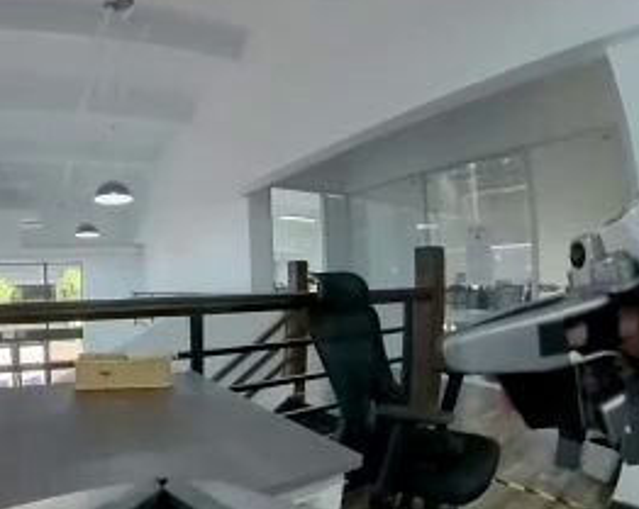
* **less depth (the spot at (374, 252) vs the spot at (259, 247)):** the spot at (259, 247)
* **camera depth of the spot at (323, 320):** 1.5 m
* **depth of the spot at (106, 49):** 3.4 m
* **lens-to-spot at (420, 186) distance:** 5.1 m
